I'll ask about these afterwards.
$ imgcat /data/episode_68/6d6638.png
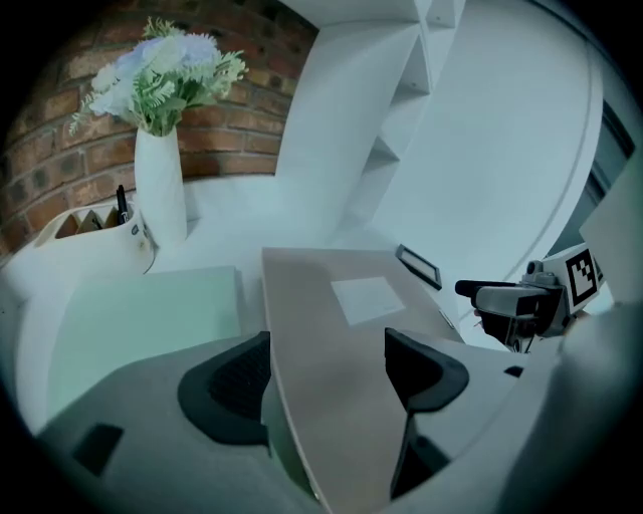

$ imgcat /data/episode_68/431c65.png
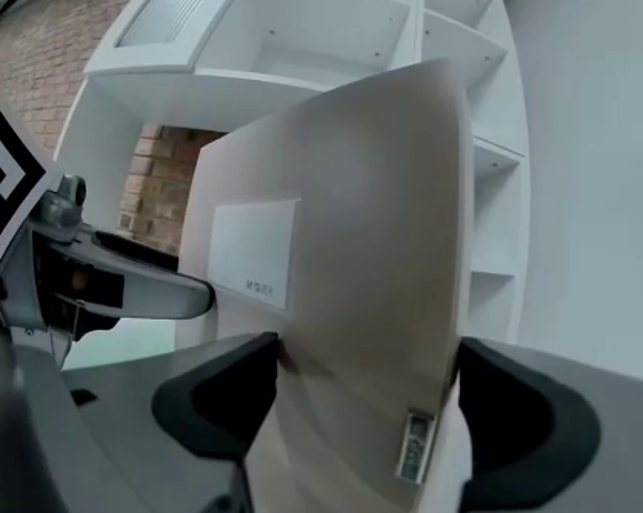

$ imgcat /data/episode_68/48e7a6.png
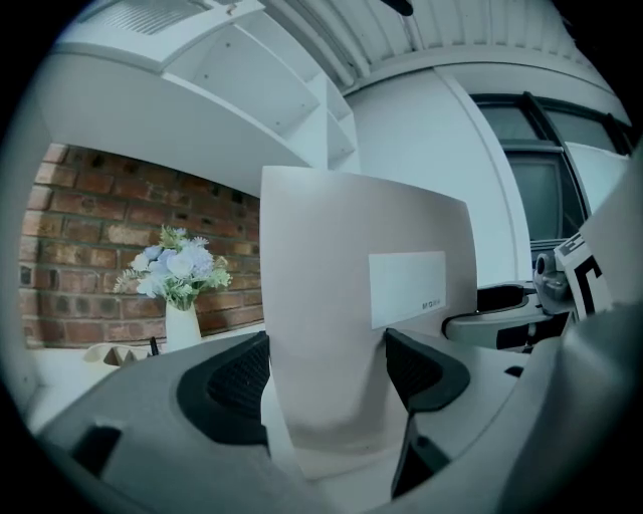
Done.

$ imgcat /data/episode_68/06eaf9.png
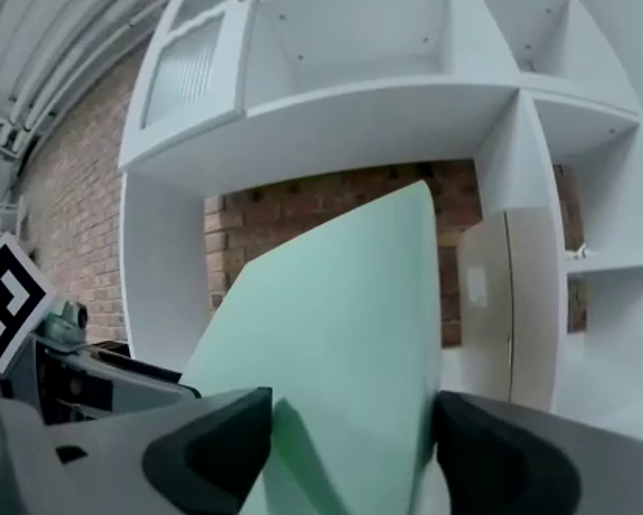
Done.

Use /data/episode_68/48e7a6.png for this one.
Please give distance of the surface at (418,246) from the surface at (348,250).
54 millimetres
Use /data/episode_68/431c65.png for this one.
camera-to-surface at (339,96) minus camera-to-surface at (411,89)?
20 millimetres
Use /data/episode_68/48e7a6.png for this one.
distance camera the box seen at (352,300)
86 millimetres
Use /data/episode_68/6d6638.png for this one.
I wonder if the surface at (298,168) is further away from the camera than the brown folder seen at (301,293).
yep
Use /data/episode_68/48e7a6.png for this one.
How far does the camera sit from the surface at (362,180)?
95 millimetres
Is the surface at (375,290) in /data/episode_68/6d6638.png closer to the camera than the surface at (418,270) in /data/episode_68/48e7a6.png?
nope
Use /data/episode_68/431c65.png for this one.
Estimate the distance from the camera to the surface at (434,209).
68 millimetres
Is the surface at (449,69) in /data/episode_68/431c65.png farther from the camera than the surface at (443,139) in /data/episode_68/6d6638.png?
nope
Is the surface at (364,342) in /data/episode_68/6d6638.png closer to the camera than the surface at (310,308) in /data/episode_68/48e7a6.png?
nope
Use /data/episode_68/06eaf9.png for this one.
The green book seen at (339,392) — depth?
81 millimetres
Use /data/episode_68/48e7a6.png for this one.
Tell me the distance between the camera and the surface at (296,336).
78 millimetres
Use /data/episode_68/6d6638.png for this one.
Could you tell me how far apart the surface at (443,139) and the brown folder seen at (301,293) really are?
573 millimetres
